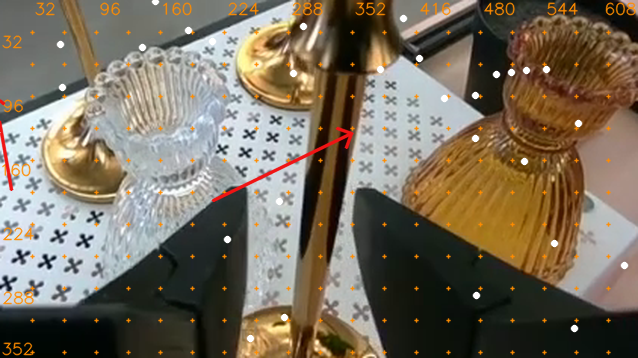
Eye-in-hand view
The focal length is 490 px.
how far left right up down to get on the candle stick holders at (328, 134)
Move the gripper 0.1cm to the right and 2.8cm up.
